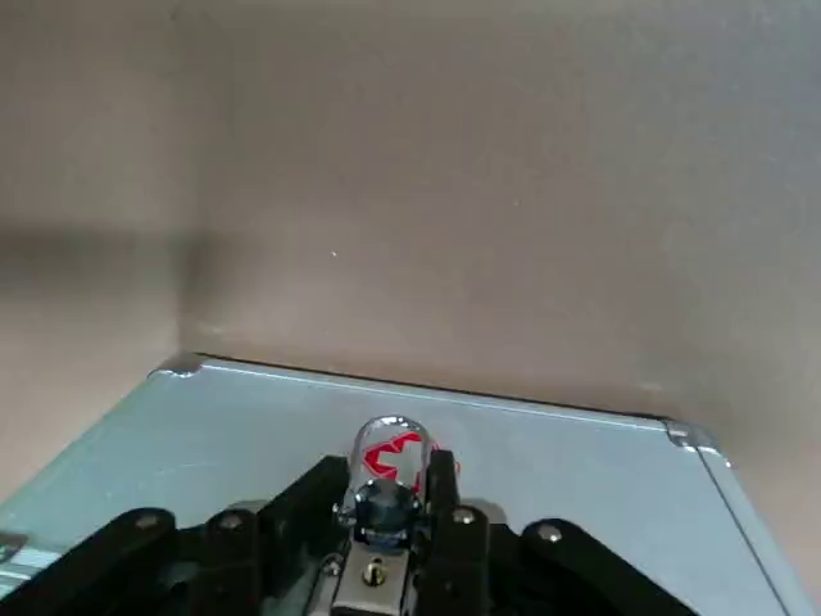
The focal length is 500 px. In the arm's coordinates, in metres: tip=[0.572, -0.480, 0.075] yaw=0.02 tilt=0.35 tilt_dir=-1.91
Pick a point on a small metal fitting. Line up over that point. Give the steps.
Small metal fitting: at (384, 507)
Where the gripper would land: (386, 476)
Gap right in the image ~ 0.004 m
Gap up in the image ~ 0.010 m (measured in the arm's xy plane; from this camera angle, the point appears below the landing spot)
Image right, in the arm's axes = (cos(yaw), sin(yaw)) = (cos(0.02), sin(0.02)) = (1.000, 0.020)
Image up, in the arm's axes = (-sin(yaw), cos(yaw)) = (-0.020, 1.000)
Move = gap right * image right + gap up * image up = 0.004 * (1.000, 0.020) + 0.010 * (-0.020, 1.000) = (0.004, 0.010) m
Goal = tip + move = (0.572, -0.480) + (0.004, 0.010) = (0.576, -0.470) m
Length of the move = sqrt(0.004**2 + 0.010**2) = 0.011 m
Lined up before moving (within 0.02 m)? 0.011 < 0.02, so yes
